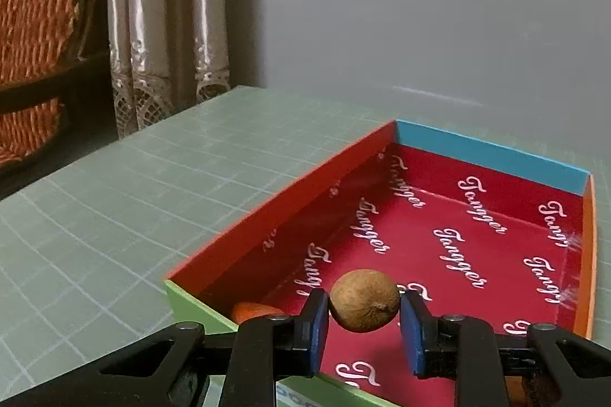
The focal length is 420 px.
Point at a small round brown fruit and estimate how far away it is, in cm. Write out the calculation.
Pixel: (363, 303)
Endpoints: (364, 269), (364, 332)
Size in the image = 332 - 269 = 63 px
Physical size ≈ 2.3 cm
Distance from the camera = focal length · physical size / size in the image = 420 · 2.3 / 63 = 15.3 cm
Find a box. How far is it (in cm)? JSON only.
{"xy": [489, 228], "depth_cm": 31.8}
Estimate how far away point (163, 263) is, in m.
0.260
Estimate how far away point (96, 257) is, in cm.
25.6
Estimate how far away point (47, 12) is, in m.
0.659
